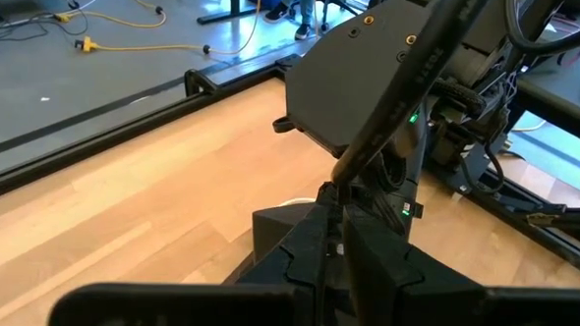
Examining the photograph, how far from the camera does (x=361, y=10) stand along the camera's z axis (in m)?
2.991

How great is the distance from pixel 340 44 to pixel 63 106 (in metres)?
2.084

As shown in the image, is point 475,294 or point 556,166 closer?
point 475,294

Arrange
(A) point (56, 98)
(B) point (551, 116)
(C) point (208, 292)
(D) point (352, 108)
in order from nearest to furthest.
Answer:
(C) point (208, 292), (D) point (352, 108), (B) point (551, 116), (A) point (56, 98)

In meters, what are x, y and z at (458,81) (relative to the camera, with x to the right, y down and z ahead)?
(0.112, -0.055, 0.208)

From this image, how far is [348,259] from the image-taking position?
0.312 ft

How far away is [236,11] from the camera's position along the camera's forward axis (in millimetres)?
2862

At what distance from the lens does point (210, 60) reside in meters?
2.322

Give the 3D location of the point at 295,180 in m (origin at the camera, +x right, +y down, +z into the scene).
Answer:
(0.008, 0.026, 0.473)

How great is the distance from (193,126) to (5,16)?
281.5 cm

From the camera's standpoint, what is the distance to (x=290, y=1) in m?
2.663

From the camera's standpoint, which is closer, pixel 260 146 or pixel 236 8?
pixel 260 146

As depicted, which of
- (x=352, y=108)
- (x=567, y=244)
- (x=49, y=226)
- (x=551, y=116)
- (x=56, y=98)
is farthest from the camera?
(x=56, y=98)

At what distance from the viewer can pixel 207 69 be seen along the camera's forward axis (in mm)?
2233

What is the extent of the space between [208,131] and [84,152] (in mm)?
177

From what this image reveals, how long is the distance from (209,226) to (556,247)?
1.543 ft

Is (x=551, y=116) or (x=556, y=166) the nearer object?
(x=551, y=116)

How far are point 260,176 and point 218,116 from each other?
15.1cm

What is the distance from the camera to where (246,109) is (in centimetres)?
57.5

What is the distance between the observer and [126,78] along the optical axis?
2.040m

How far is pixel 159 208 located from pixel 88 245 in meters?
0.086

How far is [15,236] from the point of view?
36.3 centimetres

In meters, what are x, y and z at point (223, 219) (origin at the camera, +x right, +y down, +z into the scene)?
(-0.085, 0.073, 0.412)
